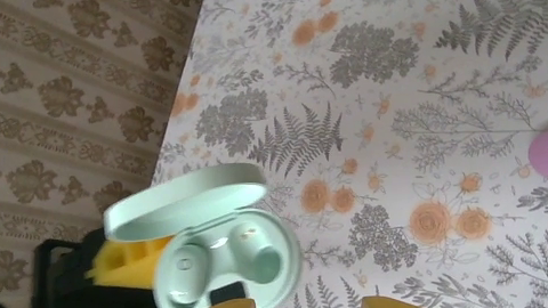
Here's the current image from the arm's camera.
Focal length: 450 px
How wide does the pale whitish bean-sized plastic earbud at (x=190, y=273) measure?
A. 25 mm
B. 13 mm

B.

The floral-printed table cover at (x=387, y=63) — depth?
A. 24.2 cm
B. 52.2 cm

B.

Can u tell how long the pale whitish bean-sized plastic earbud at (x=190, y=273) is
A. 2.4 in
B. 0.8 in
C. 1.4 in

B.

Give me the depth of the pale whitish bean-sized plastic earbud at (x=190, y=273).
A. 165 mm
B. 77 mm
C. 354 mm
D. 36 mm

A.

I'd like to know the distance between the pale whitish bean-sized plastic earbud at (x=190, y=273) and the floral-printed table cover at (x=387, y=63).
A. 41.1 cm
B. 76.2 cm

A.

